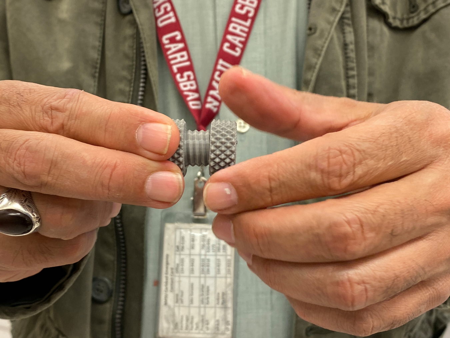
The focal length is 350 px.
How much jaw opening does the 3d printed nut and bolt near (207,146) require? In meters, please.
0.019

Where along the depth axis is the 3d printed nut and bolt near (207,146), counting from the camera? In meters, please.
0.152

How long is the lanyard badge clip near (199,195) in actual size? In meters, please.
0.034

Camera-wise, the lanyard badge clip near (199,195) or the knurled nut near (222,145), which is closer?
knurled nut

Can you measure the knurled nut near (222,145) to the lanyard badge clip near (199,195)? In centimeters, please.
9.0

